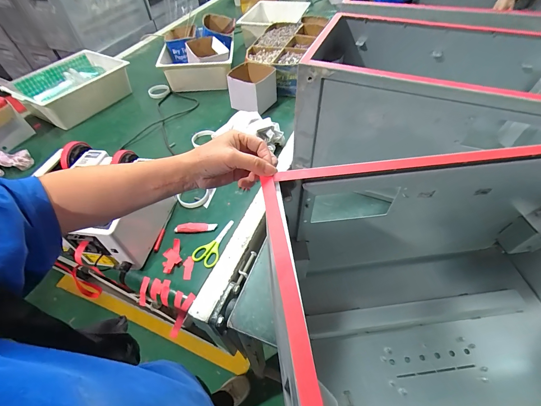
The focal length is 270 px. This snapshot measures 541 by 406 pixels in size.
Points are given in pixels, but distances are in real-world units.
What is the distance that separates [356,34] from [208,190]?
587 mm

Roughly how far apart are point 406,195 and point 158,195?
349 mm

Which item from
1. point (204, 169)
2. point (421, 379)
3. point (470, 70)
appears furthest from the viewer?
point (470, 70)

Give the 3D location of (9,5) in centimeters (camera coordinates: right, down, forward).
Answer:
(-149.1, -112.6, 150.7)

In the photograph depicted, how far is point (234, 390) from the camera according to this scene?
40.61 inches

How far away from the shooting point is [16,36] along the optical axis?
5.361 feet

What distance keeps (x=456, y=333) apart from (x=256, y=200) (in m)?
0.500

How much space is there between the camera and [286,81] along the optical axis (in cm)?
101.3

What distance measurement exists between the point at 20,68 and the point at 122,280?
2207 mm

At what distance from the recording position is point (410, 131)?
56.4 centimetres

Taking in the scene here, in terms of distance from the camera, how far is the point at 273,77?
39.12 inches

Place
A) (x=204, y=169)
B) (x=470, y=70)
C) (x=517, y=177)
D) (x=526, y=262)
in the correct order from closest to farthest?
(x=204, y=169), (x=517, y=177), (x=526, y=262), (x=470, y=70)

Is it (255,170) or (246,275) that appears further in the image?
(246,275)

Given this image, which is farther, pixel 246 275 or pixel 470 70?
pixel 470 70

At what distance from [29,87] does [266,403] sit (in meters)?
1.549

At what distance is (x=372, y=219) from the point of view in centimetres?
44.0

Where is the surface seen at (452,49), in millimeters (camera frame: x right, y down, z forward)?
(444, -375, 668)

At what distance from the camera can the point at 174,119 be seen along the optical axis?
3.085 feet

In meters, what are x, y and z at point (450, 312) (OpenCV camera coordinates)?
(0.349, 0.213, 0.528)

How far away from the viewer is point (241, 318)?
53.1cm

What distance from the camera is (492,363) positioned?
1.570ft

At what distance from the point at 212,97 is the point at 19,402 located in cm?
106.3

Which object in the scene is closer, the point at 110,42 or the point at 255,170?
the point at 255,170
